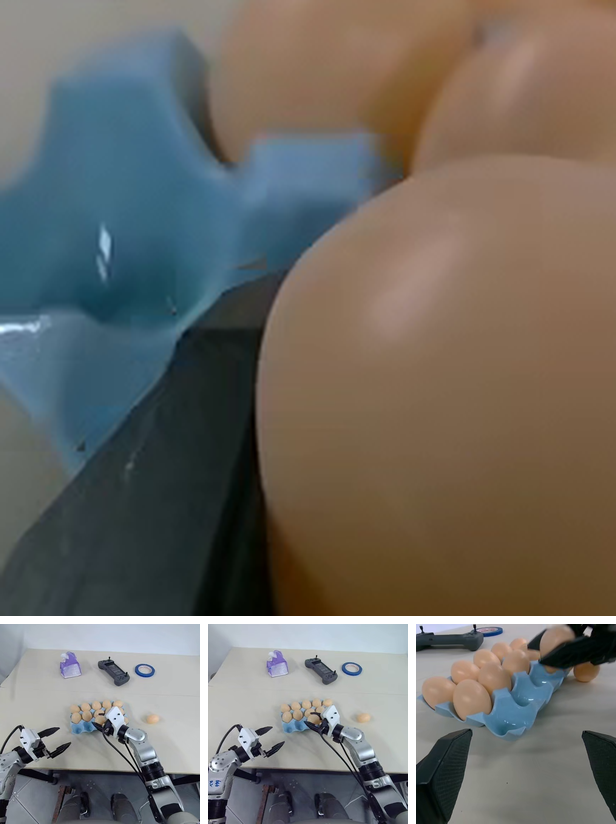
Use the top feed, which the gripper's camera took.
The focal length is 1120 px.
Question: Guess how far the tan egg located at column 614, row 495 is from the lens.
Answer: 61 millimetres

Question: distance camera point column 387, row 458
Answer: 65 millimetres

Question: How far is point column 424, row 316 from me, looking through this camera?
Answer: 68 millimetres

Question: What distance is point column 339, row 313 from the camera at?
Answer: 72 millimetres

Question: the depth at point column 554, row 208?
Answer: 72 millimetres

